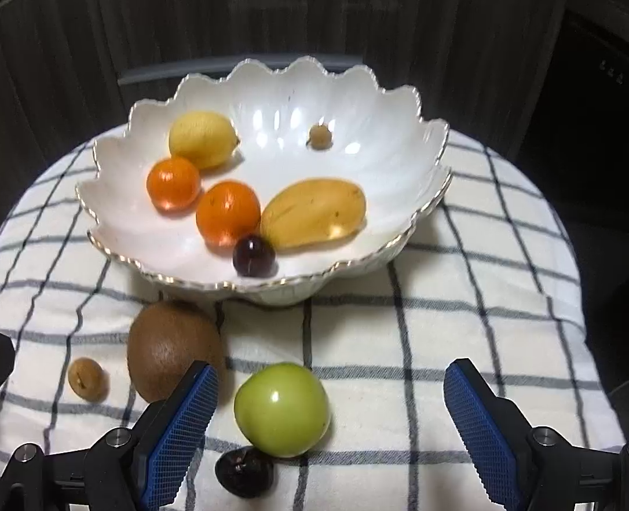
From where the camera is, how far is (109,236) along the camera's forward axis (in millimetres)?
207

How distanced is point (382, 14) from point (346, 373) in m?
0.68

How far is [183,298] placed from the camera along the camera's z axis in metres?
0.19

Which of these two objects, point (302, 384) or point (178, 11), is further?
point (178, 11)

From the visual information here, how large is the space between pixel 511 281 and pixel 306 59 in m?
0.29

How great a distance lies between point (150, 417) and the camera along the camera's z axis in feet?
0.27

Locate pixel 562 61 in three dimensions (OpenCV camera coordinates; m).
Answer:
(0.491, -0.400, 0.512)

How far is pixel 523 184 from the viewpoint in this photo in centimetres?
32.0

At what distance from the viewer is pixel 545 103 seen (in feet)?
1.99

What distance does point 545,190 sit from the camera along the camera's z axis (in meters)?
0.65

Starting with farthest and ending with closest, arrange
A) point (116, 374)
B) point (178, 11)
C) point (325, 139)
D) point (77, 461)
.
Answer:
point (178, 11), point (325, 139), point (116, 374), point (77, 461)

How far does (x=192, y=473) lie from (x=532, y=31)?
2.899ft

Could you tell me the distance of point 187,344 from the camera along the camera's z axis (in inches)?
6.70

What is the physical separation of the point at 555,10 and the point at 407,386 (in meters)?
0.79

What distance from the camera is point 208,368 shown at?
0.358ft

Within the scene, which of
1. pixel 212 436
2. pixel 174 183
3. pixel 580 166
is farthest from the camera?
pixel 580 166

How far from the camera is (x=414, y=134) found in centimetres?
27.6

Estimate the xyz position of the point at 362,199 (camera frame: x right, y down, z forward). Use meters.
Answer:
(0.033, -0.040, 0.247)

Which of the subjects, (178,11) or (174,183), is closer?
(174,183)

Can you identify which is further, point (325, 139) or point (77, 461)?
point (325, 139)

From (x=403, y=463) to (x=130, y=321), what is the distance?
0.20 meters

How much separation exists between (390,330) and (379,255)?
6.6 centimetres

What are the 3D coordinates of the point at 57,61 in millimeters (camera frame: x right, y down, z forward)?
(-665, -501, 639)
